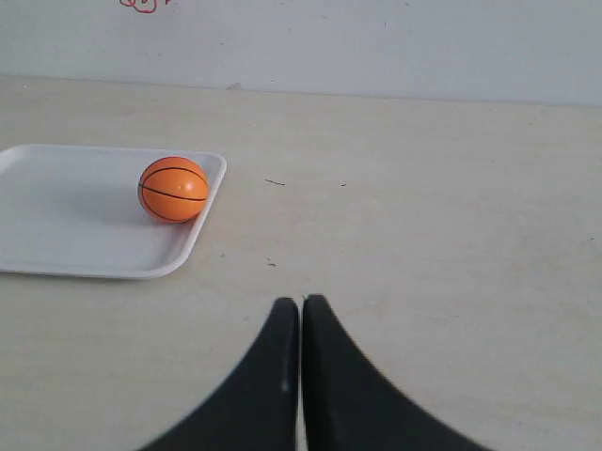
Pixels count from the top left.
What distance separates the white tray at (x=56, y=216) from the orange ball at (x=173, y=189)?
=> 0.133 m
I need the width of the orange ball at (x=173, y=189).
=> 0.058 m
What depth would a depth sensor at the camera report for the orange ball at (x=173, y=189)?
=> 0.392 m
